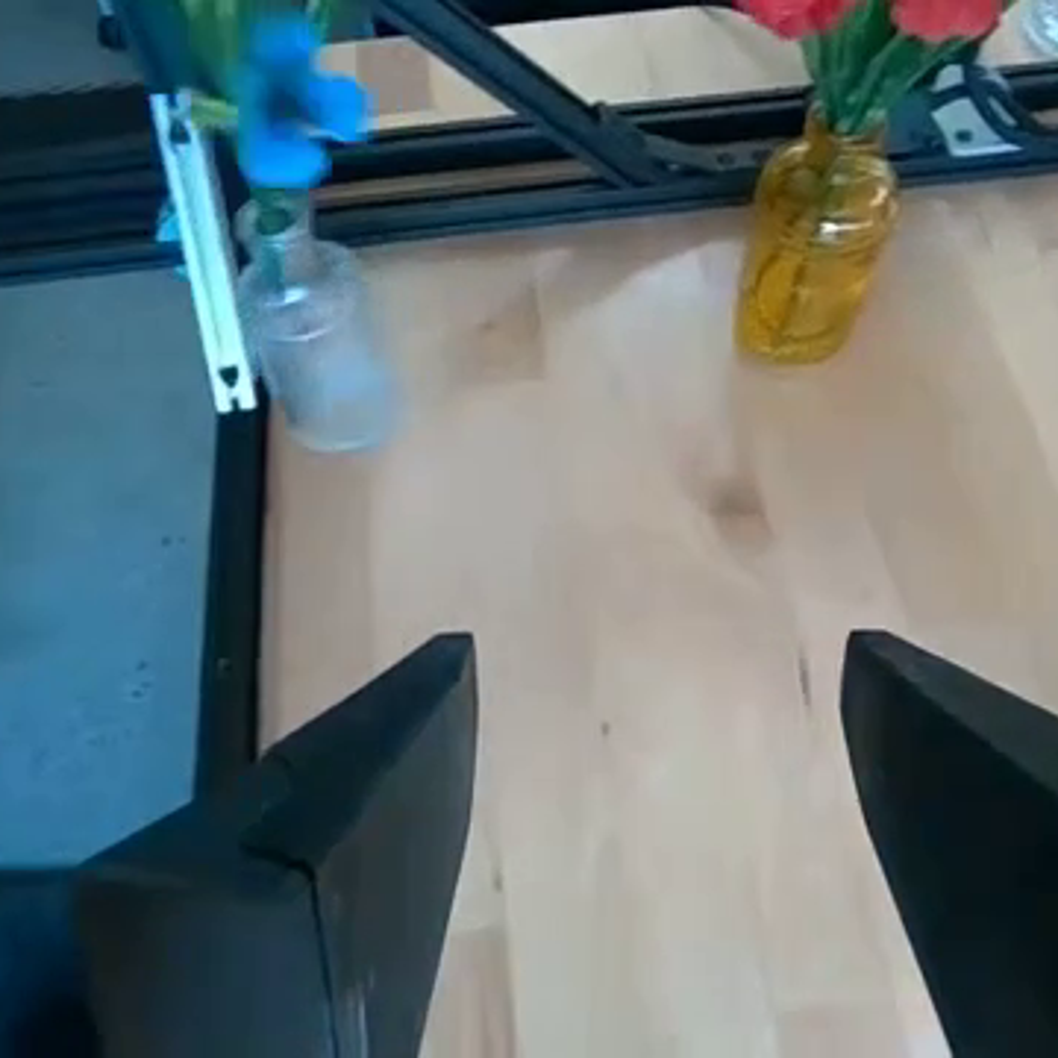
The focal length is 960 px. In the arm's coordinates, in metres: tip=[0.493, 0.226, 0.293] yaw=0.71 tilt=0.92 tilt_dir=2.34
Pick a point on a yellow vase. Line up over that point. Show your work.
Yellow vase: pixel (809, 248)
Spot straight below the gripper: (654, 984)
Error right in the picture ≈ 0.085 m
Error up in the picture ≈ 0.296 m
Picture right, in the arm's axes = (cos(yaw), sin(yaw)) = (cos(0.71), sin(0.71)) = (0.758, 0.652)
Picture up, in the arm's axes = (-sin(yaw), cos(yaw)) = (-0.652, 0.758)
Move = error right × picture right + error up × picture up = 0.085 × (0.758, 0.652) + 0.296 × (-0.652, 0.758) = (-0.129, 0.280) m
Goal = tip + move = (0.493, 0.226) + (-0.129, 0.280) = (0.364, 0.506) m
Length of the move = √((-0.129)² + 0.280²) = 0.308 m
Lined up already (within 0.02 m)? 0.308 ≥ 0.02, so no
